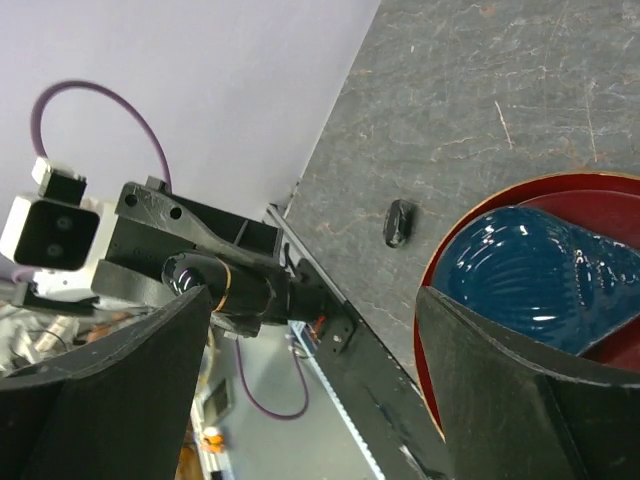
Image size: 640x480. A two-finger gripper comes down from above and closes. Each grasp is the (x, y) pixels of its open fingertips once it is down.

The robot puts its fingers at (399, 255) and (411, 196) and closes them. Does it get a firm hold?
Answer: Yes

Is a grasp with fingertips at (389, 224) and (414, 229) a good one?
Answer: Yes

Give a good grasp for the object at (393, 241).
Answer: [[393, 255], [411, 195]]

